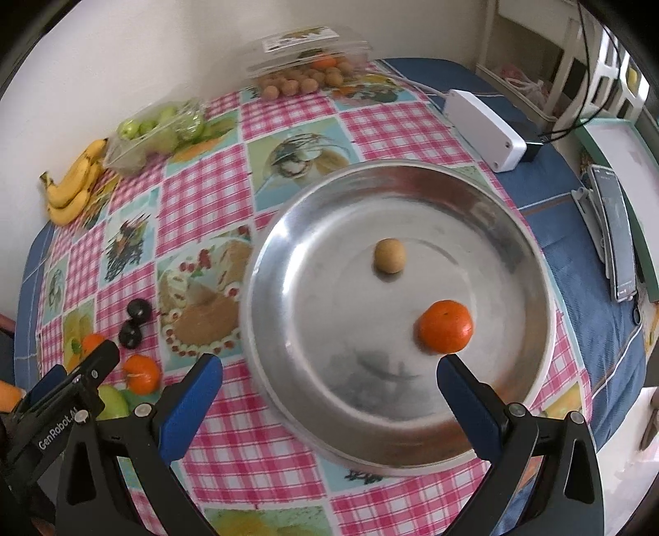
Judging by the image, how wide do you think the small brown fruit is?
A: 100 mm B: 24 mm C: 48 mm D: 205 mm
B
Measure the small brown fruit near (389,256) to the metal plate near (329,437), straight line.
A: 229 mm B: 126 mm C: 414 mm
B
Which of the metal plate and the small brown fruit is the camera farther from?
A: the metal plate B: the small brown fruit
B
